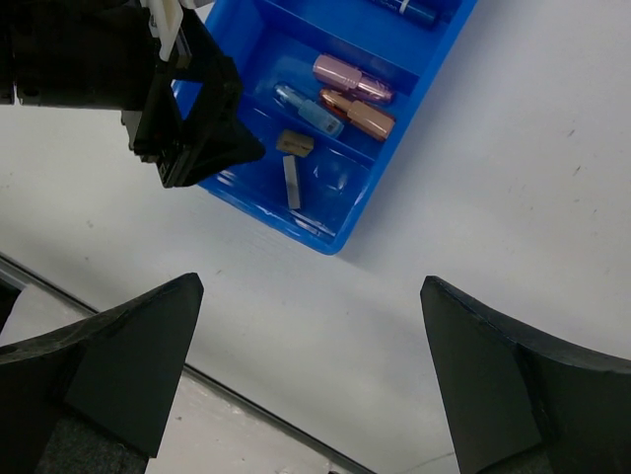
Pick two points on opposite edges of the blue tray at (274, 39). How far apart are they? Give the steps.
Physical size ~ 19.4 cm
Edges: (206, 22), (405, 130)
Size in the image = sqrt((405 - 206)**2 + (130 - 22)**2) = 226 px
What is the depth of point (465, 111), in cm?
38.7
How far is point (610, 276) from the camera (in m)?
0.374
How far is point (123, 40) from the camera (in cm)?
19.7
